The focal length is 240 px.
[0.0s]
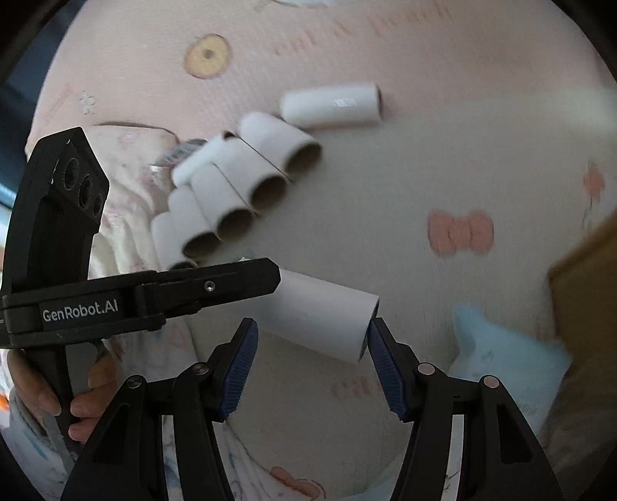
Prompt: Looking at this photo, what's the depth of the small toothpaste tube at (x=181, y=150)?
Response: 268mm.

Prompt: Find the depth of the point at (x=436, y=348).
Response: 141mm.

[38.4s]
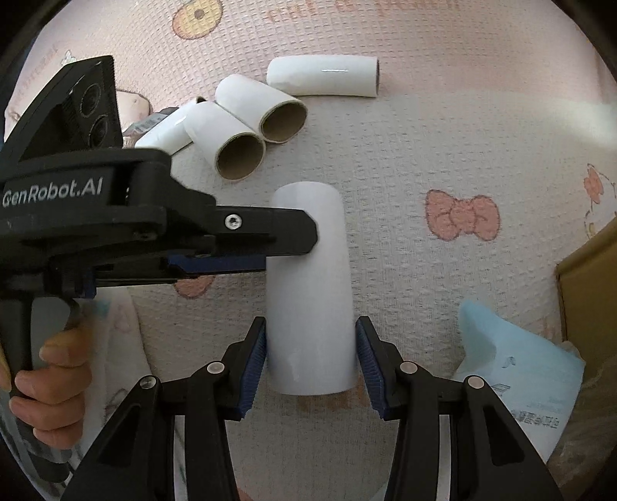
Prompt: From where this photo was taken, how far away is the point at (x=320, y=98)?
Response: 200mm.

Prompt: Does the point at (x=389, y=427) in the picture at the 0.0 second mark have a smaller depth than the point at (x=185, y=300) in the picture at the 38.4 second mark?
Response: Yes.

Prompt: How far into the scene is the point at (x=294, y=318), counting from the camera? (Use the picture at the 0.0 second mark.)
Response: 137mm.

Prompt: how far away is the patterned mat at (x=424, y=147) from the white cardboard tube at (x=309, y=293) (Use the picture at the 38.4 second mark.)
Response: 154mm.

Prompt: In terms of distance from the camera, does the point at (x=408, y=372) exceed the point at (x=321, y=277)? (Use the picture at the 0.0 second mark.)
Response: No.

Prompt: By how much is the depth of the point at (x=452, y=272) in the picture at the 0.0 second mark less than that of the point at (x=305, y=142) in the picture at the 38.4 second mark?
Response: 37mm.

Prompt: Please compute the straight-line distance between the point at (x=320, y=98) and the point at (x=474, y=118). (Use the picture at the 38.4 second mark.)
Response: 158mm.

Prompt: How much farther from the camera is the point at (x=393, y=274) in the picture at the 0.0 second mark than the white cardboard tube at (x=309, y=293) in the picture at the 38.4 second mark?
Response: 66mm.

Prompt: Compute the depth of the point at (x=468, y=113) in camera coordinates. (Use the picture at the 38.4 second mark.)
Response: 159mm.

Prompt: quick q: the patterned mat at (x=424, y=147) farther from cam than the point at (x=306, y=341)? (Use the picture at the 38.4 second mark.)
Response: Yes.

